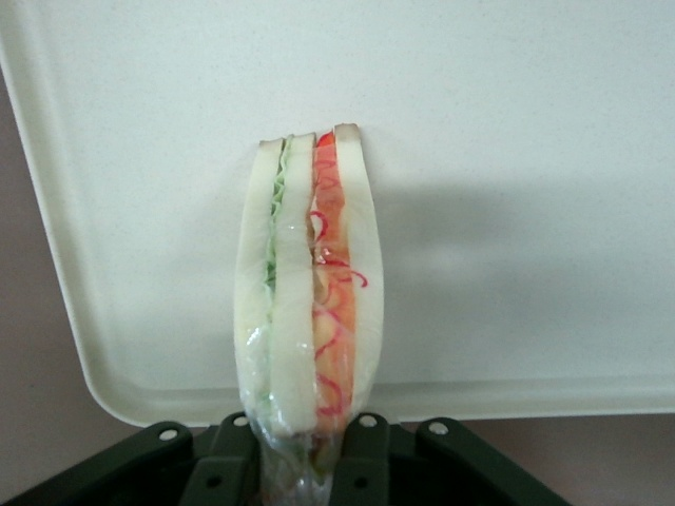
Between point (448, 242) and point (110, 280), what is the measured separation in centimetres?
18.4

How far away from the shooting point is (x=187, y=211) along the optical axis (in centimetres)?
21.0

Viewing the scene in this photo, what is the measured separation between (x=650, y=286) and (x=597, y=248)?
0.040 m

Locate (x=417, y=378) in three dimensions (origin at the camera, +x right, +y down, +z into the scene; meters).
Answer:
(0.045, 0.071, 0.241)

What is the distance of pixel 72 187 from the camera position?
0.206m

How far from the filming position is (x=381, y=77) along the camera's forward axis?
0.191 meters

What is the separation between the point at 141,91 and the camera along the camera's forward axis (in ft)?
0.630

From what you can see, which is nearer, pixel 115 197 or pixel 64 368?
pixel 115 197

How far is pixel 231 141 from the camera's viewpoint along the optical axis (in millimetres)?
200

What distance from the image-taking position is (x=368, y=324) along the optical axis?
0.424ft

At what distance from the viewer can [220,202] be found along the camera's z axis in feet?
0.686

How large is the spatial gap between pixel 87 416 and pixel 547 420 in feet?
0.935

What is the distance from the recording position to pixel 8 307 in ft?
0.744

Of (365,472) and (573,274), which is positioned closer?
(365,472)

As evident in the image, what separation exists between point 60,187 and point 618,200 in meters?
0.285

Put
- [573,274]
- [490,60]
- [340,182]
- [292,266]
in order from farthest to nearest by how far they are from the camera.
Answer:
[573,274] → [490,60] → [340,182] → [292,266]

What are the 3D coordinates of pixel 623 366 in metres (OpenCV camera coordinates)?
(0.167, 0.064, 0.240)

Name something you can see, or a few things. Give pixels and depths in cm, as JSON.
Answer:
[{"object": "tray", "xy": [505, 127], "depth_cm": 19.8}, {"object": "sandwich", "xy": [311, 286], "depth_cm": 13.2}]
